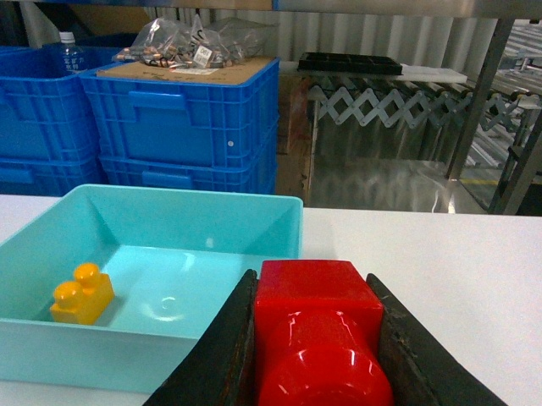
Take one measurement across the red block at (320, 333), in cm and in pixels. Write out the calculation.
Physical span ≈ 2.8 cm
Edge pixels: (255, 335), (378, 332)
Apparent span = √((378 - 255)² + (335 - 332)²) = 123 px
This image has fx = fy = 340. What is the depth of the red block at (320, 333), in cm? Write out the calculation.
Depth = focal length × physical span / apparent span = 340 × 2.8 / 123 = 7.7 cm
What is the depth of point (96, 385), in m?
0.315
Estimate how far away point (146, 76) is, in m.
0.684
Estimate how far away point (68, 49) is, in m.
0.870
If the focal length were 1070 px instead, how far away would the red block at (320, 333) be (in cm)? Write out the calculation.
Depth = focal length × physical span / apparent span = 1070 × 2.8 / 123 = 24.4 cm
